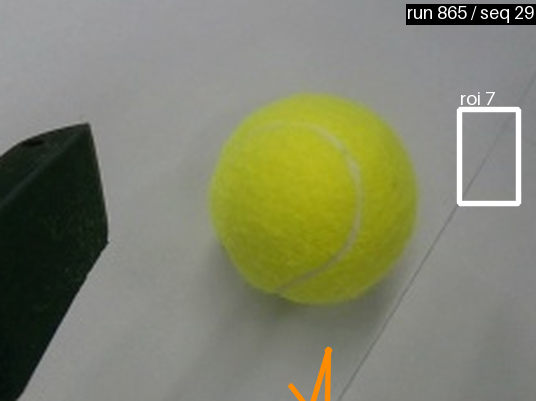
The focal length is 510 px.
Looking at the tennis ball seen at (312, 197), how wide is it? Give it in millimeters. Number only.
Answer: 62
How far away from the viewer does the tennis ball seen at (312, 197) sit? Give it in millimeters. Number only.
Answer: 135
